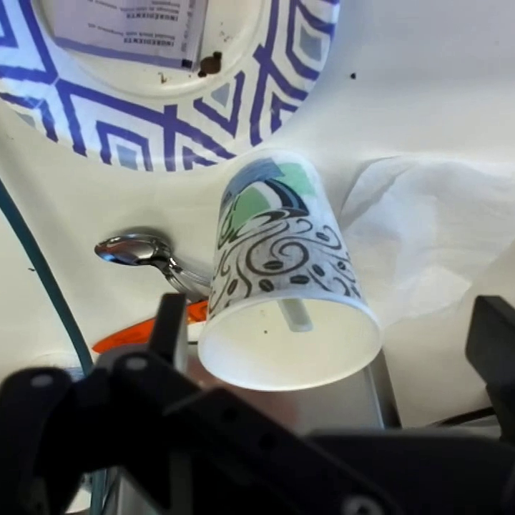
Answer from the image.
Query: After a top-bottom mirror of this image, would the part of the blue-patterned bowl located at (178, 126) sit in the right or left half?
Result: Left.
Query: Viewed in portrait after a clockwise quarter-turn, does the blue-patterned bowl located at (178, 126) lie toward the bottom or top?
Result: Top.
